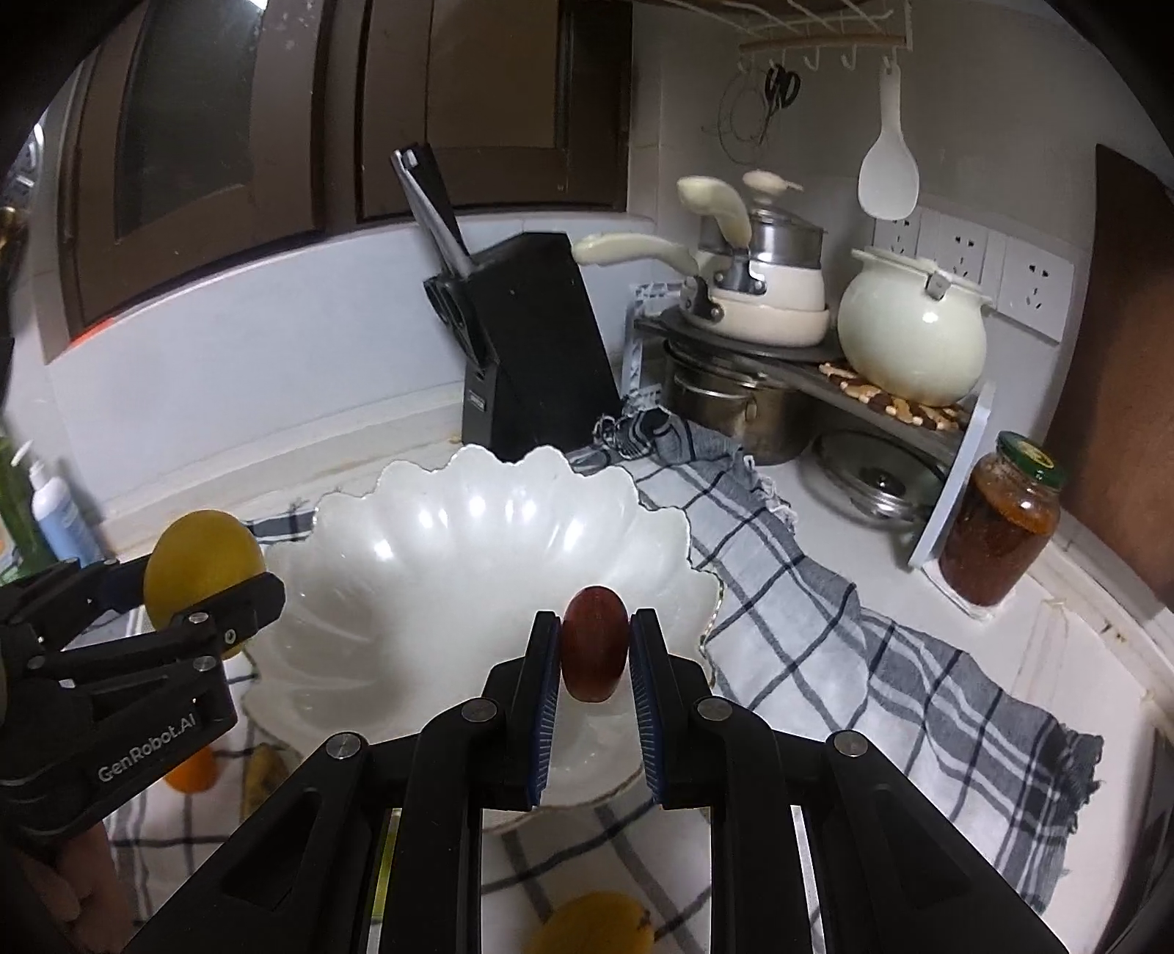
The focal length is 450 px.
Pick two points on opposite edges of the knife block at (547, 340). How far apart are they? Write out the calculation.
Physical span ≈ 13.3 cm
Edges: (466, 364), (597, 327)
Apparent span = sqrt((597 - 466)^2 + (364 - 327)^2) = 136 px
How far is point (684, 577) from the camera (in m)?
0.270
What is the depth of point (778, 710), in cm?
24.6
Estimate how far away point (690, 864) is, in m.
0.172
